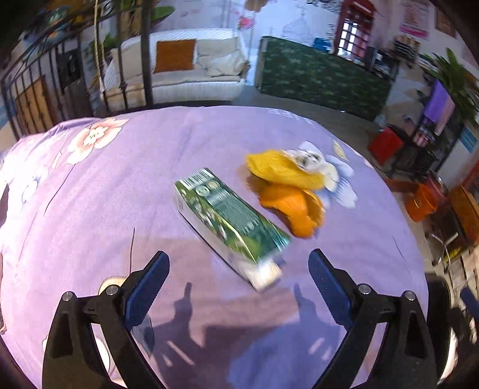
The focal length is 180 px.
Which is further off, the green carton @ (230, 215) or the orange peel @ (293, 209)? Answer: It would be the orange peel.
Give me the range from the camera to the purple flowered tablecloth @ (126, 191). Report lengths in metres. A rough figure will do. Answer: 0.21 m from the camera.
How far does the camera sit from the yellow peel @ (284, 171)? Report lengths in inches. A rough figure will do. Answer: Estimated at 8 in.
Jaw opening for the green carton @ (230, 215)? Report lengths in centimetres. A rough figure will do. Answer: The green carton @ (230, 215): about 6 cm.
